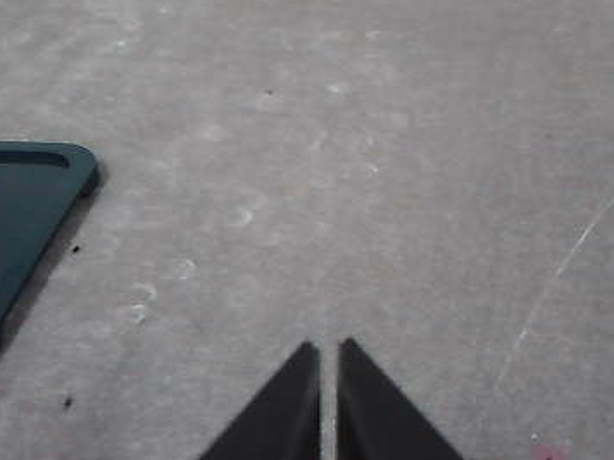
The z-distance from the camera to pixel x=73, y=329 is 29.7 cm.
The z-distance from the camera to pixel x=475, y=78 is 46.5 cm.
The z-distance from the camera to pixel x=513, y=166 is 38.7 cm.
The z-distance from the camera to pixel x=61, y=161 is 38.2 cm.
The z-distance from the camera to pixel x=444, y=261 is 32.8 cm.
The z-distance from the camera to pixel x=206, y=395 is 27.2 cm.
